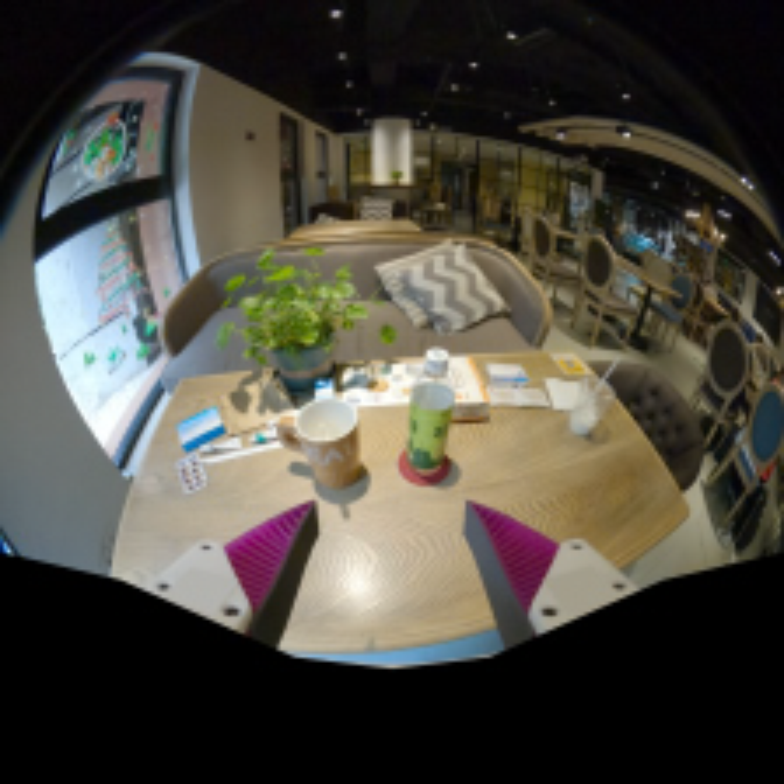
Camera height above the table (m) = 0.423
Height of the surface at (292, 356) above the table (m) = 0.107
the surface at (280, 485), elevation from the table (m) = 0.000
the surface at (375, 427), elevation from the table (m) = 0.000
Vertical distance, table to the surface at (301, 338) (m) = 0.156
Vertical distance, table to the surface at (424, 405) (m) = 0.149
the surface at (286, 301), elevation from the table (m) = 0.217
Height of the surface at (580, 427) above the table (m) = 0.021
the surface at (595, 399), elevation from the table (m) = 0.098
